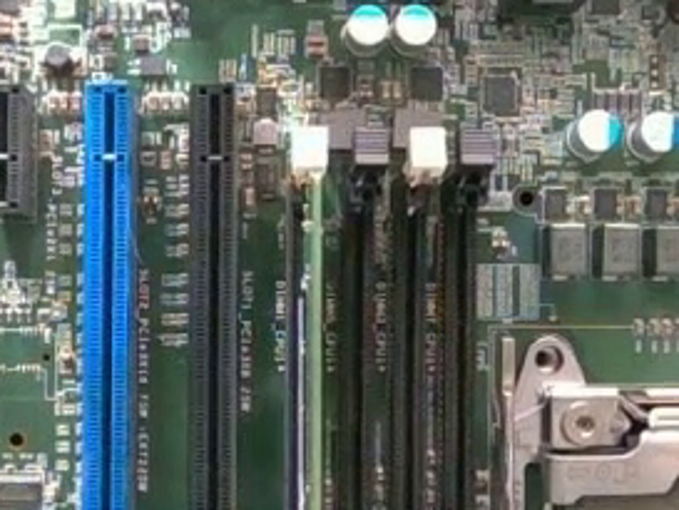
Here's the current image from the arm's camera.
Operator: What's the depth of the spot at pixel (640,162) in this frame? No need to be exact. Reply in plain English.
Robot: 21 centimeters or so.
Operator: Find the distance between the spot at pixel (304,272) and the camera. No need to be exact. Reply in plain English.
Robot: Close to 19 centimeters.
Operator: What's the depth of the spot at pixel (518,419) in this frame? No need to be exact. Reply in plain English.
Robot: 20 centimeters or so.
